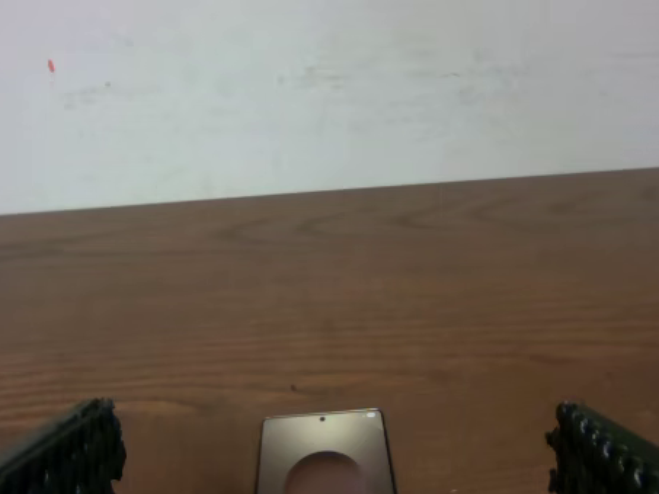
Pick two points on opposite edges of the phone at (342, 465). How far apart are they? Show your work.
True size: about 7.6 cm
Edges: (259, 465), (390, 465)
Size in the image = 390 - 259 = 131 px
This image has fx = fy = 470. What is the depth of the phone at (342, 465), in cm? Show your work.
Depth = focal length * true size / size in the image = 470 * 7.6 / 131 = 27.3 cm
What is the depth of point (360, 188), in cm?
62.4
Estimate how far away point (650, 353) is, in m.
0.35
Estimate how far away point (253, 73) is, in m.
0.54
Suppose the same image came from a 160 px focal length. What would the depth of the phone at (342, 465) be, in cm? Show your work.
Depth = focal length * true size / size in the image = 160 * 7.6 / 131 = 9.3 cm
